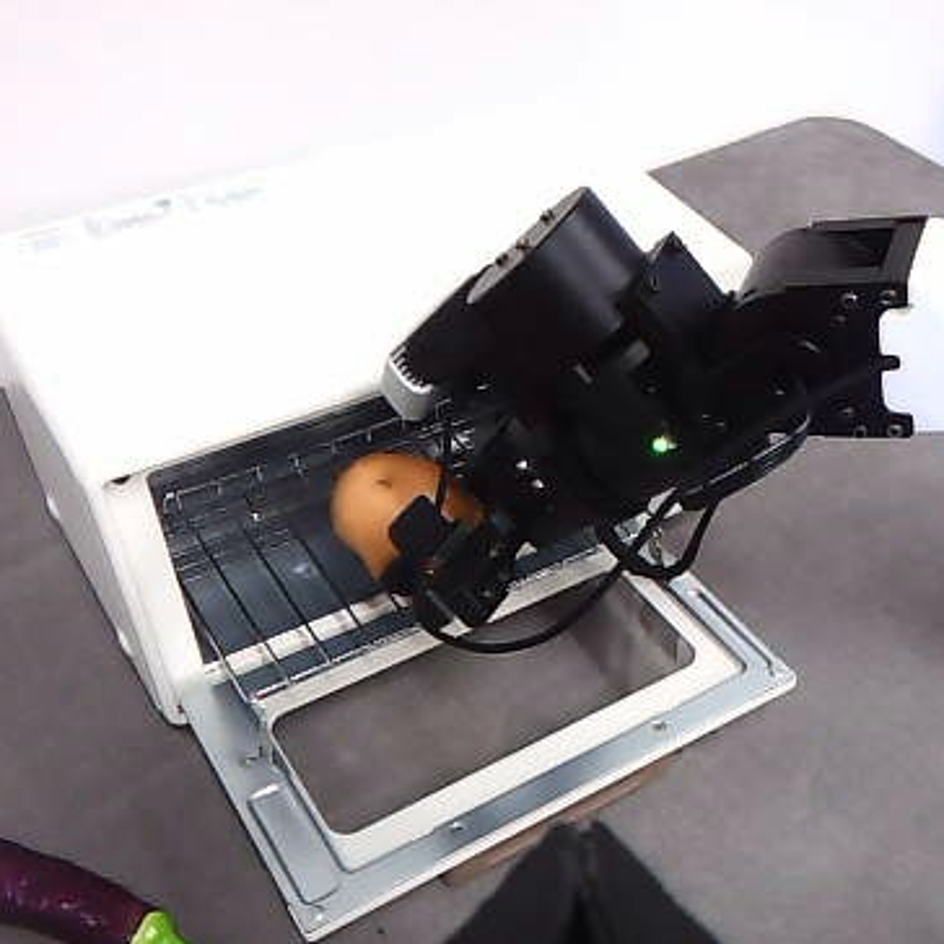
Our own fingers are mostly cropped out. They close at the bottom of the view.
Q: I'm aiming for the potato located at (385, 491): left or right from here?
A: Left
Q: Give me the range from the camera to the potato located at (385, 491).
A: 54.1 cm
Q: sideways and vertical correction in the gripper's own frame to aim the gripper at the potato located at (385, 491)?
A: Left 8.9 cm; down 6.1 cm
